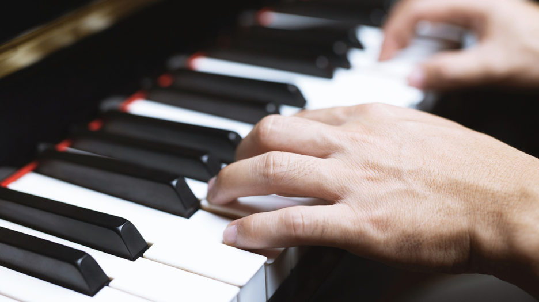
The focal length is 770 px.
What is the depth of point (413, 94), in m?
0.523
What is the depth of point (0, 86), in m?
0.441
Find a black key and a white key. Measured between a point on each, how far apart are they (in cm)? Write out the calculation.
Black key: pixel (122, 180), depth ~ 42.2 cm
White key: pixel (158, 227), depth ~ 39.6 cm
Difference in the image plane ~ 3.3 cm
Depth difference = 42.2 - 39.6 = 2.6 cm
Straight-line distance = sqrt(difference in the image plane**2 + depth difference**2) = sqrt(3.3**2 + 2.6**2) = 4.2 cm
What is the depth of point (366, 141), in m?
0.406
